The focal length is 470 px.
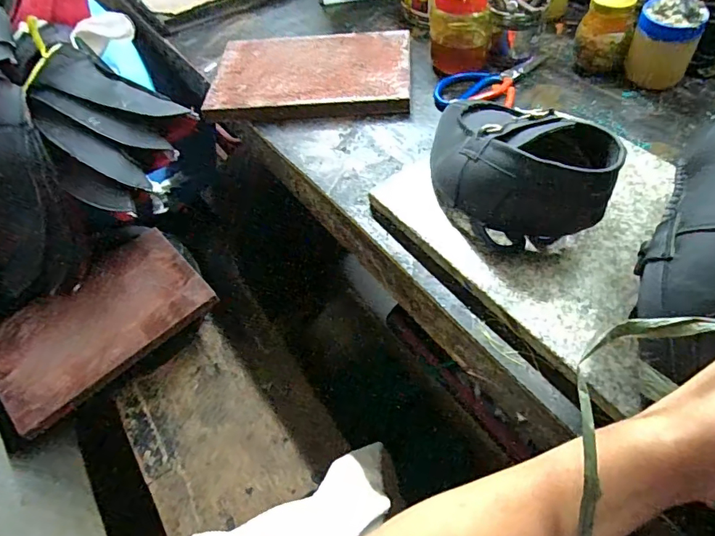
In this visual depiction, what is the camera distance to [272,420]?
0.684 meters

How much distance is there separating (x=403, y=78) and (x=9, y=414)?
661 millimetres

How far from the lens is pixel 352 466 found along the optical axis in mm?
551

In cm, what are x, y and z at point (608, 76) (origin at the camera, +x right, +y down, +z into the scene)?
(34.8, -26.6, 62.9)

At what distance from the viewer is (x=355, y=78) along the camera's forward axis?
654mm

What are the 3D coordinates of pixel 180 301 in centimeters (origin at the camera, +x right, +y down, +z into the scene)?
(-25.3, 4.8, 71.1)

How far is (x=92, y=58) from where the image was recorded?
68.2cm

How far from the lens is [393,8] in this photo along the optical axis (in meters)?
0.793

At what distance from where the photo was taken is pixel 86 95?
0.641m

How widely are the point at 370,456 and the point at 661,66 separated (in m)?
0.617

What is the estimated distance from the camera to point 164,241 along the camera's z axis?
0.772 meters

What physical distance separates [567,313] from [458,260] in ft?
0.364

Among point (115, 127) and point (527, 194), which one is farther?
point (115, 127)

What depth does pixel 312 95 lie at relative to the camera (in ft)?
2.102

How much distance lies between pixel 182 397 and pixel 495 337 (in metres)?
0.495

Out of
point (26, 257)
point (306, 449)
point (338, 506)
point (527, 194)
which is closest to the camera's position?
point (527, 194)

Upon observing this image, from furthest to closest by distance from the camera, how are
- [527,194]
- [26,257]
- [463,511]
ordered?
[26,257] > [527,194] > [463,511]

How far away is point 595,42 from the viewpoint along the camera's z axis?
59.6cm

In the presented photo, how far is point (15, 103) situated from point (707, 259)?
0.774 m

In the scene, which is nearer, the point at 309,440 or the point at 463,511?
the point at 463,511

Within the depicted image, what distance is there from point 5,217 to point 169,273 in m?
0.218

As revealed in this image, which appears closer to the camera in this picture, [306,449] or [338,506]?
[338,506]

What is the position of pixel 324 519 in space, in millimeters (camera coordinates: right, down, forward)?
(-31, 244, 466)
